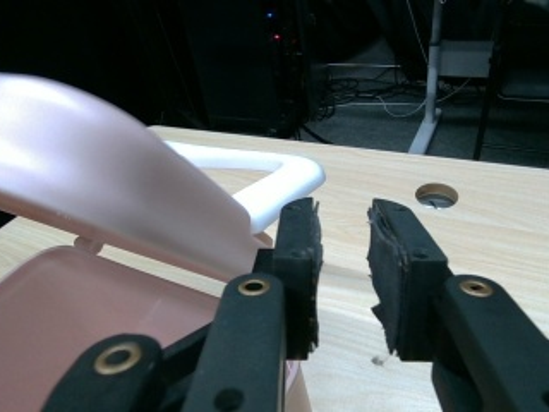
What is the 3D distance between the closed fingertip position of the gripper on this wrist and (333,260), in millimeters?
288

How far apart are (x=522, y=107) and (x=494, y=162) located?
1.397 ft

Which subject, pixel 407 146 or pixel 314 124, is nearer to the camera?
pixel 407 146

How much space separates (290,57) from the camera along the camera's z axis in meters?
1.656

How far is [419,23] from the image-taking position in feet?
5.424

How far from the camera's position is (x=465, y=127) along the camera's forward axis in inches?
64.38

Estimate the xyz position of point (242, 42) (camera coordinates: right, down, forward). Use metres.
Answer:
(-0.124, -0.663, 1.520)

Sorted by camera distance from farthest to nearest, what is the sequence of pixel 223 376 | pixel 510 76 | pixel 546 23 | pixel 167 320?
pixel 510 76 > pixel 546 23 > pixel 167 320 > pixel 223 376

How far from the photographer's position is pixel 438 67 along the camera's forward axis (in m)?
1.492

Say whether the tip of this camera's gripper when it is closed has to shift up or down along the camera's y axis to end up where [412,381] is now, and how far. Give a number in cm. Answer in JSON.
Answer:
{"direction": "down", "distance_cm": 12.9}

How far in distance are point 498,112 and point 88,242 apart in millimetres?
1903

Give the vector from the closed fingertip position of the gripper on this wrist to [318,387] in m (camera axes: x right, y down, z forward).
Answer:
(0.016, 0.136, 0.182)

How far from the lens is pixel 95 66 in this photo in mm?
1492

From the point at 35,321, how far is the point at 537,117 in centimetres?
196.0

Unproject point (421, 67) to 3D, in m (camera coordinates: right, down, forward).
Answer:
(0.787, -0.740, 1.922)

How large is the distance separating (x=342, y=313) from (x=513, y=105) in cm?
103.2

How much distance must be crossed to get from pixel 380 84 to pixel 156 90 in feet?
4.046

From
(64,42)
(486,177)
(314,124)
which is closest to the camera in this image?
(486,177)

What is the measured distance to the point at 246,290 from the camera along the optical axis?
6.9 cm

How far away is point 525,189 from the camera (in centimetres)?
41.4

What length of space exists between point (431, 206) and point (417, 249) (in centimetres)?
38.0

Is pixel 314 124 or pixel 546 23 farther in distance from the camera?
pixel 314 124

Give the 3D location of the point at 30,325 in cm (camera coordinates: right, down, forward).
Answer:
(-17.5, 8.6, 28.3)

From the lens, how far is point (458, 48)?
140.8cm

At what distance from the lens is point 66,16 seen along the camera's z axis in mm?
1363

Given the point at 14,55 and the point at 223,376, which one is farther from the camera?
the point at 14,55

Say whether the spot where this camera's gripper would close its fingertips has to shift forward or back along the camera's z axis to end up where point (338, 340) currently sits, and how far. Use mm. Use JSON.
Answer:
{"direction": "forward", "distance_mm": 209}
